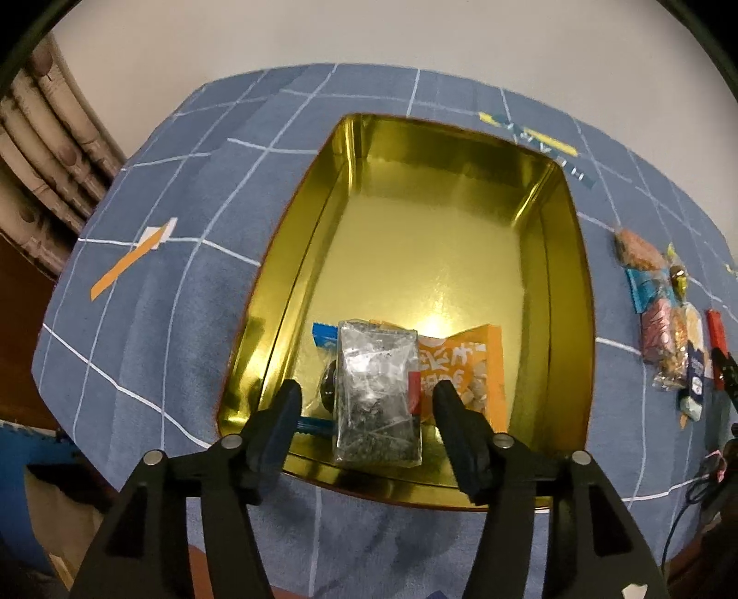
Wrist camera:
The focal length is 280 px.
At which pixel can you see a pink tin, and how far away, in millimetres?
There isn't a pink tin in this view.
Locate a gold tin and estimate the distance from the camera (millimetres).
x=572, y=295, 143mm
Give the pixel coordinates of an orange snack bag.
x=466, y=369
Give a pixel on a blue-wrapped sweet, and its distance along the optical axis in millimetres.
x=325, y=334, 148mm
